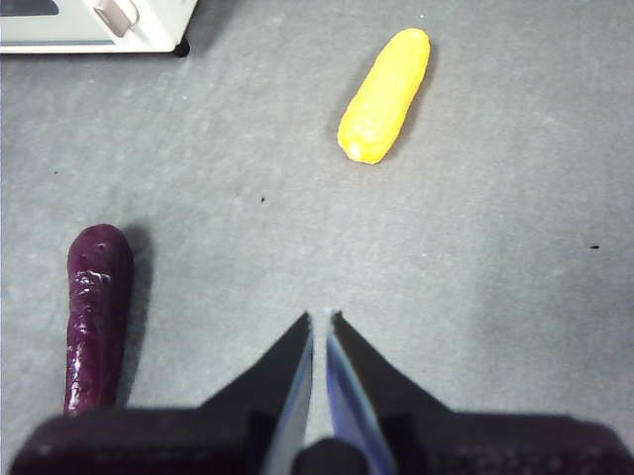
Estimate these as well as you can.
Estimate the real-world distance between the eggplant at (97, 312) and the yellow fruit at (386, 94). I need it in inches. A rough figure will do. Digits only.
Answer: 10
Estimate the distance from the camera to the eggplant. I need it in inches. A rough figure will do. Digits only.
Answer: 12
